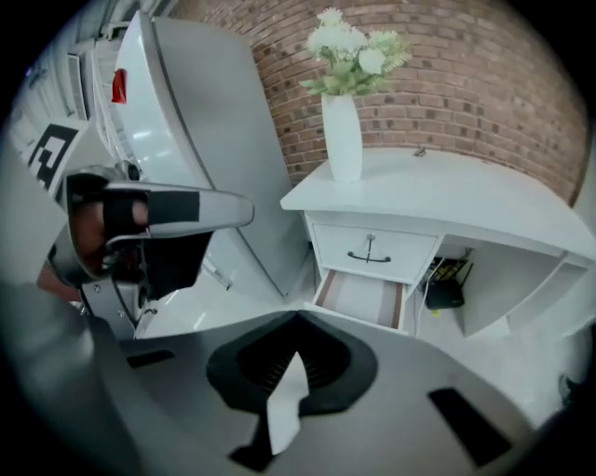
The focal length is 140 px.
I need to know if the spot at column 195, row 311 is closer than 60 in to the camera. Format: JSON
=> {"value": true}
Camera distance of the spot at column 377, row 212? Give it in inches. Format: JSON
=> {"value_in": 8.1}
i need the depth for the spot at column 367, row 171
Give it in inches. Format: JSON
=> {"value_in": 12.9}
